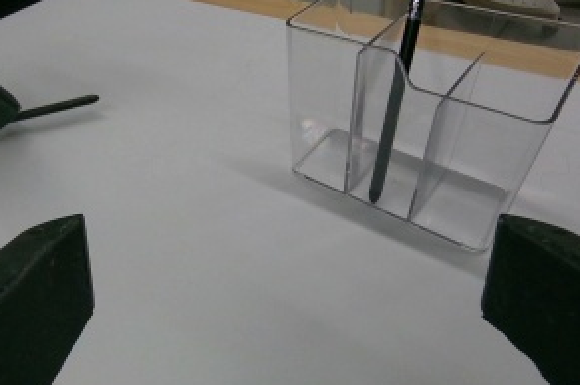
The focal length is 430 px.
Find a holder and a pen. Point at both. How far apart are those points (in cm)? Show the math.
Holder: at (485, 84), depth ≈ 23.0 cm
Pen: at (380, 177), depth ≈ 23.9 cm
Offset in the image plane ≈ 7.3 cm
Depth offset = 23.9 − 23.0 = 0.9 cm
Total distance = √(offset in the image plane² + depth offset²) = √(7.3² + 0.9²) = 7.4 cm
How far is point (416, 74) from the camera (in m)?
0.252
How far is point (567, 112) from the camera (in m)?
0.305
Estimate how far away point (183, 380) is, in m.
0.197
